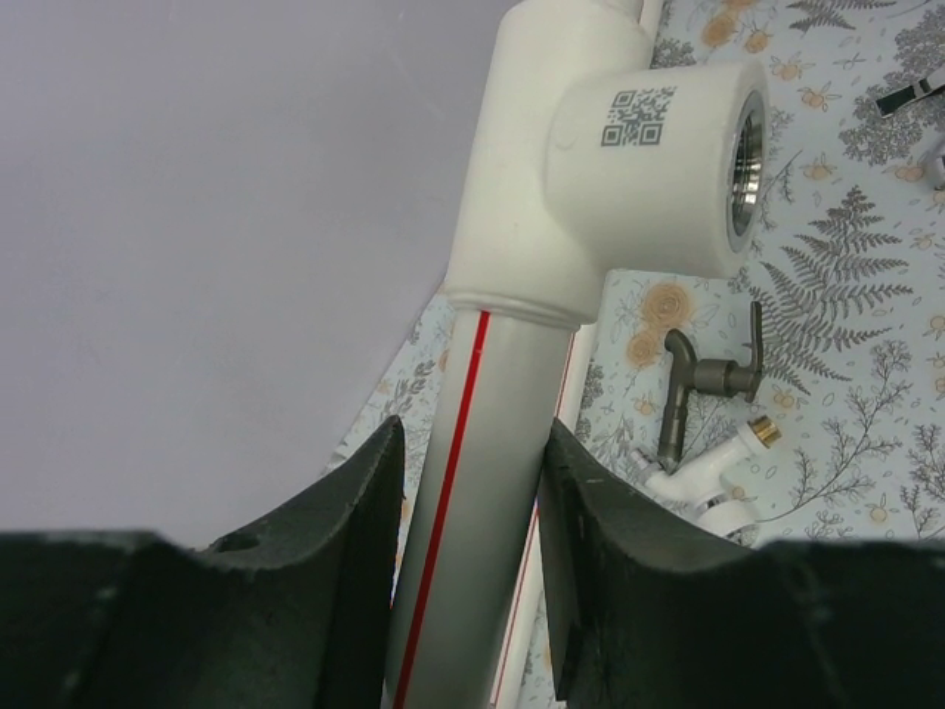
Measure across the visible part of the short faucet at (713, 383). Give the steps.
Actual size: about 6.6 cm
Opposite edges: (669, 380), (758, 386)
Size in pixels = sqrt((758 - 669)^2 + (386 - 380)^2) = 89 px
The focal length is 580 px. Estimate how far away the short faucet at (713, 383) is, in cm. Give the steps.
Depth = focal length * actual size / size in pixels = 580 * 6.6 / 89 = 43.0 cm
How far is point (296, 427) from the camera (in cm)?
66.6
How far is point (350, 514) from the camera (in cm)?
8.7
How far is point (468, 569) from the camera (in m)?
0.11
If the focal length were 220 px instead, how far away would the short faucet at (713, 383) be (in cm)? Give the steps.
Depth = focal length * actual size / size in pixels = 220 * 6.6 / 89 = 16.3 cm
